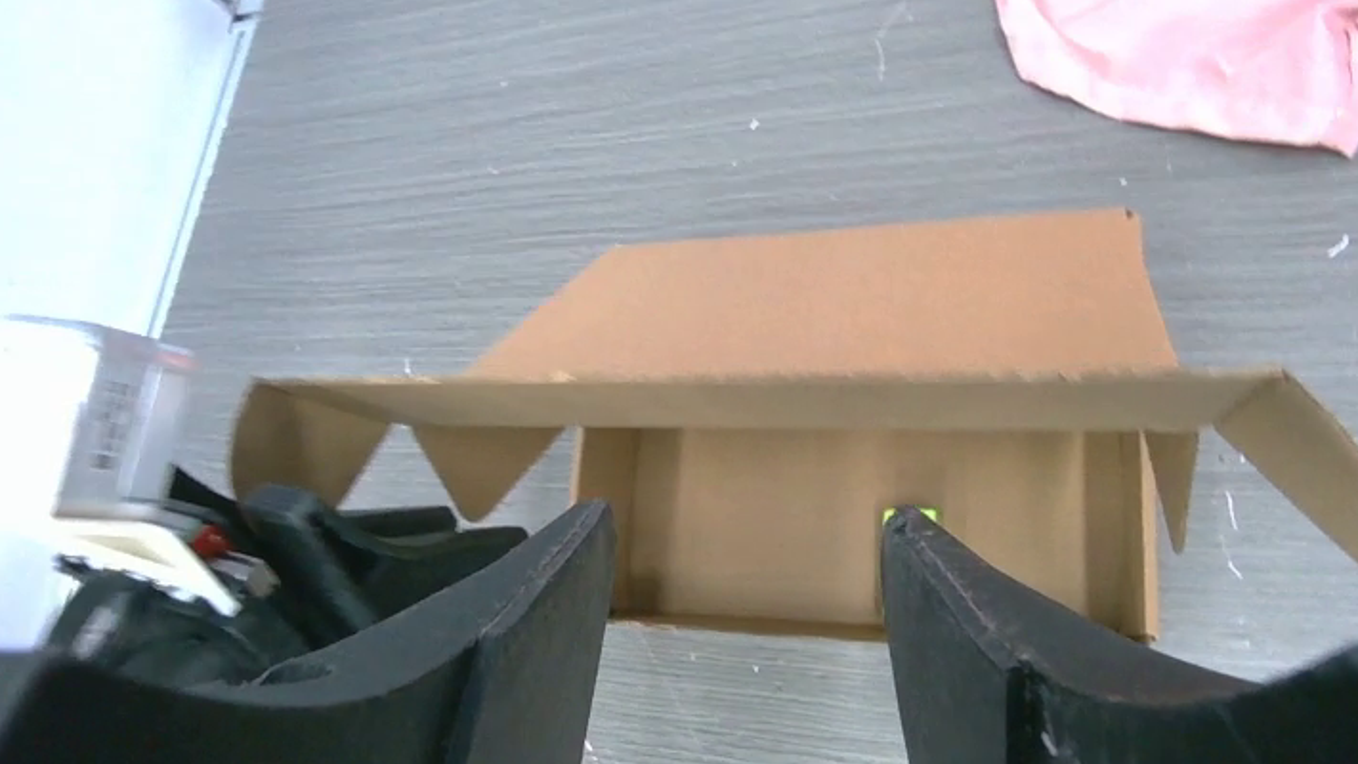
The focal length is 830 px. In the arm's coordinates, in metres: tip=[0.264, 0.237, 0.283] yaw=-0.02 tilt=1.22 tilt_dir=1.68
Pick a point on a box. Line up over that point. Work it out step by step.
Box: pixel (921, 392)
Where the gripper would land: (939, 633)
Gap right in the image ≈ 0.027 m (measured in the arm's xy plane; from this camera angle, the point appears left of the landing spot)
Gap up in the image ≈ 0.040 m
Image right, in the arm's axes = (cos(yaw), sin(yaw)) = (cos(-0.02), sin(-0.02)) = (1.000, -0.020)
Image up, in the arm's axes = (-sin(yaw), cos(yaw)) = (0.020, 1.000)
Move = gap right × image right + gap up × image up = 0.027 × (1.000, -0.020) + 0.040 × (0.020, 1.000) = (0.028, 0.039) m
Target = tip + move = (0.264, 0.237) + (0.028, 0.039) = (0.292, 0.276) m
Length of the move = √(0.028² + 0.039²) = 0.048 m
Lined up to begin with (within 0.02 m)? 0.048 ≥ 0.02, so no
